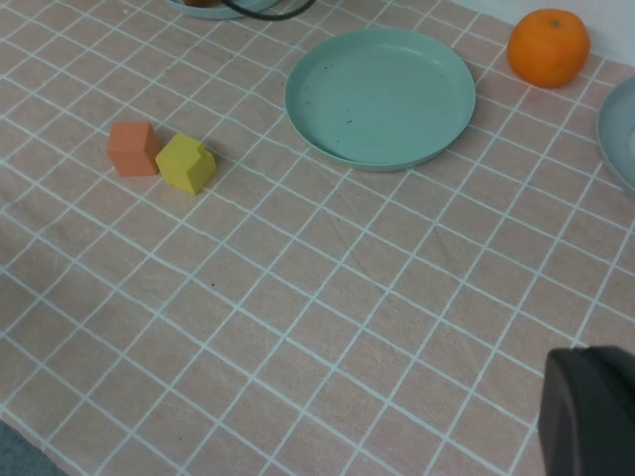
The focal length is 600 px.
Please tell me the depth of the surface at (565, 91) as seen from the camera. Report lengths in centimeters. 59.6
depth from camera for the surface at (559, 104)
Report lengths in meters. 0.587
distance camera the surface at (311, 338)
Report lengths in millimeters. 472
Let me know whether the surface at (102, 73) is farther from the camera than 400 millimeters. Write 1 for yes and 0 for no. 1
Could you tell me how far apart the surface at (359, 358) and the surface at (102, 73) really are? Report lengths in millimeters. 426
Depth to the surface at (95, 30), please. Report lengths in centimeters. 70.2
